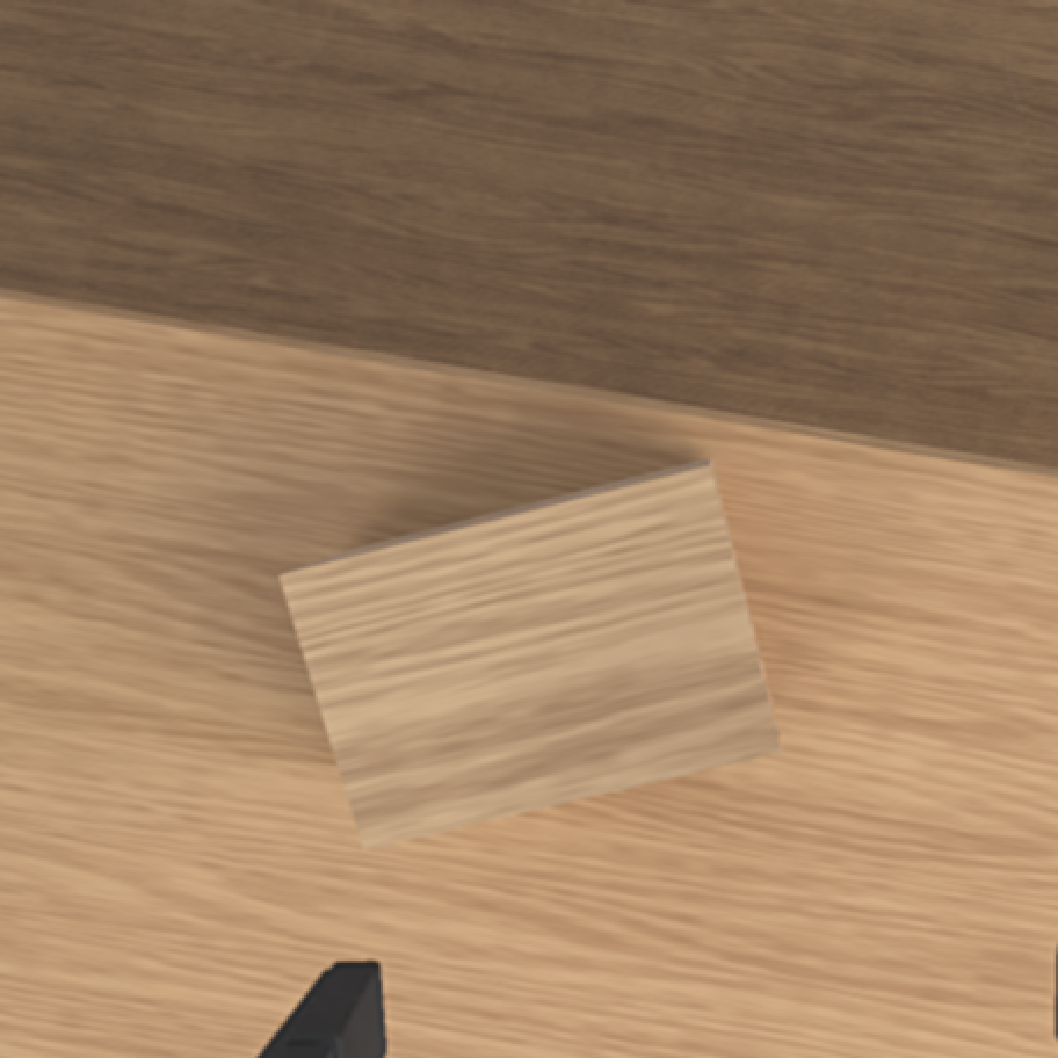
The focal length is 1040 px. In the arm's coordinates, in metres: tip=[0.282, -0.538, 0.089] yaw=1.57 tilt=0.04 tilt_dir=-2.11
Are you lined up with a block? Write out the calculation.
Block: at (534, 655)
Where the gripper would land: (718, 845)
Gap right in the picture ≈ -0.031 m
Gap up in the picture ≈ 0.051 m
Picture right, in the arm's axes = (cos(yaw), sin(yaw)) = (cos(1.57), sin(1.57)) = (0.001, 1.000)
Picture up, in the arm's axes = (-sin(yaw), cos(yaw)) = (-1.000, 0.001)
Move = gap right × picture right + gap up × picture up = -0.031 × (0.001, 1.000) + 0.051 × (-1.000, 0.001) = (-0.051, -0.031) m
Goal = tip + move = (0.282, -0.538) + (-0.051, -0.031) = (0.231, -0.569) m
Length of the move = √((-0.051)² + (-0.031)²) = 0.060 m
Lined up (within 0.02 m)? 0.060 ≥ 0.02, so no
